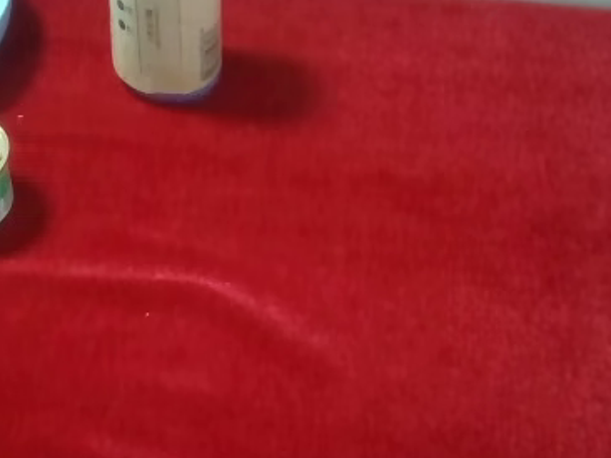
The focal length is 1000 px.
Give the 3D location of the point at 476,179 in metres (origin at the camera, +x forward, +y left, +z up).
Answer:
(0.563, -0.094, 0.027)

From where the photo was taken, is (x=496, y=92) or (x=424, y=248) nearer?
(x=424, y=248)

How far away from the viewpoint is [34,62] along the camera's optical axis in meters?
0.611

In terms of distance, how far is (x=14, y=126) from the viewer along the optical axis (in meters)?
0.568

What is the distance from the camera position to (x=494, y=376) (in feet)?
1.542

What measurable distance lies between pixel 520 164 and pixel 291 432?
221mm

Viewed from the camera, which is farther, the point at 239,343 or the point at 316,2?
the point at 316,2

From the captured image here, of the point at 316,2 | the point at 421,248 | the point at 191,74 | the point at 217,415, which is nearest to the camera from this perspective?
the point at 217,415

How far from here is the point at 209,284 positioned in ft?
1.626

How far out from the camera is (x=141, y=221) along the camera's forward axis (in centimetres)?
52.3

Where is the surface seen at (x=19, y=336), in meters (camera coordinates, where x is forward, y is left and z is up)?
(0.465, 0.134, -0.051)

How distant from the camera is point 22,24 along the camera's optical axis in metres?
0.638

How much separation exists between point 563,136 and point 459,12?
13.0 centimetres

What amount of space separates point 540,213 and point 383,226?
8.5 cm

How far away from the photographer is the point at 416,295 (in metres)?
0.501

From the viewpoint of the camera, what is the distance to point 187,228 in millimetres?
522

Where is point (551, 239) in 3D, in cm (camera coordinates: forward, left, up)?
(53.5, -12.7, -0.6)

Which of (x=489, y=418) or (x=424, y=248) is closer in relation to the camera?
(x=489, y=418)

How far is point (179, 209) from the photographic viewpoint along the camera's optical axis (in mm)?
531

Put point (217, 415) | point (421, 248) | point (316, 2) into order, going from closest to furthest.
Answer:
point (217, 415)
point (421, 248)
point (316, 2)

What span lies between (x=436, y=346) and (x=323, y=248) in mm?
79

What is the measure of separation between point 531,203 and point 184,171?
189mm

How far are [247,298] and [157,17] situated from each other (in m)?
0.169
